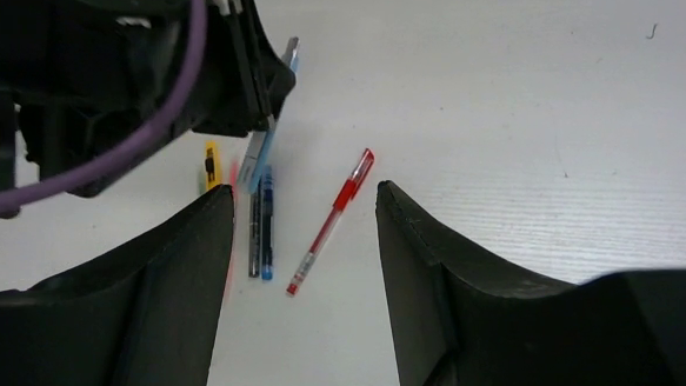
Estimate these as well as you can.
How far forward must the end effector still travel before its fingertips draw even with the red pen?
15.2 cm
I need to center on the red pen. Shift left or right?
right
